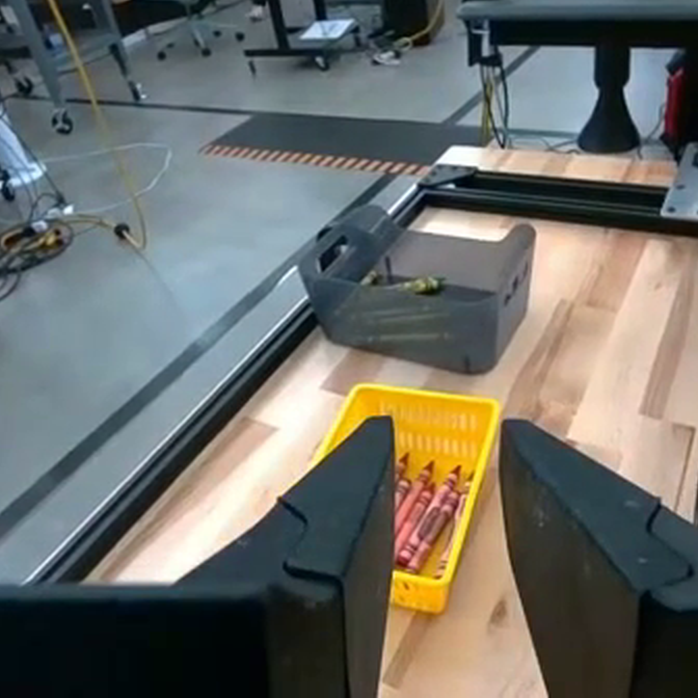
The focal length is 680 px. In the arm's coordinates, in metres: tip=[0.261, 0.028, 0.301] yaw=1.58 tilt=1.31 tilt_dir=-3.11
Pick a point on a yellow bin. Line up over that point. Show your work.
Yellow bin: at (445, 424)
Where the gripper would land: below the picture
Error right in the picture ≈ 0.006 m
Error up in the picture ≈ 0.291 m
Picture right, in the arm's axes = (cos(yaw), sin(yaw)) = (cos(1.58), sin(1.58)) = (-0.009, 1.000)
Picture up, in the arm's axes = (-sin(yaw), cos(yaw)) = (-1.000, -0.009)
Move = error right · picture right + error up · picture up = 0.006 · (-0.009, 1.000) + 0.291 · (-1.000, -0.009) = (-0.291, 0.003) m
New position = tip + move = (0.261, 0.028) + (-0.291, 0.003) = (-0.030, 0.031) m
Length of the move = √((-0.291)² + 0.003²) = 0.291 m
Lined up before the move (within 0.02 m)? 0.291 ≥ 0.02, so no
